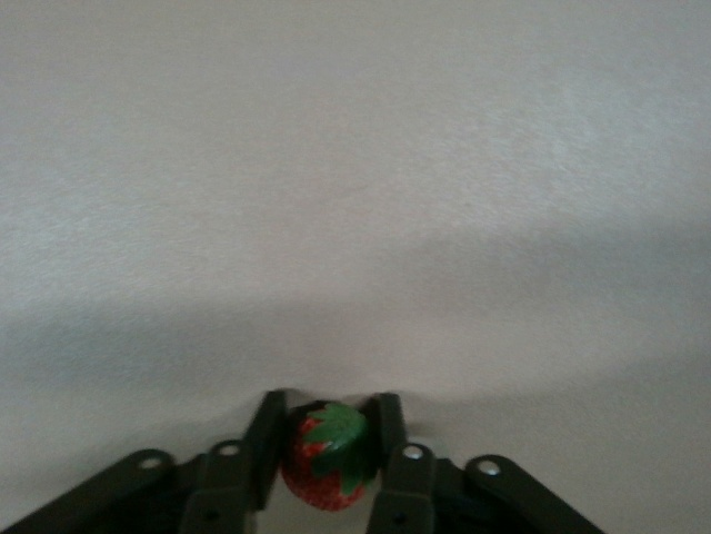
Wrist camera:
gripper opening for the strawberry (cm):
2.9
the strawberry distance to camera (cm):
13.2
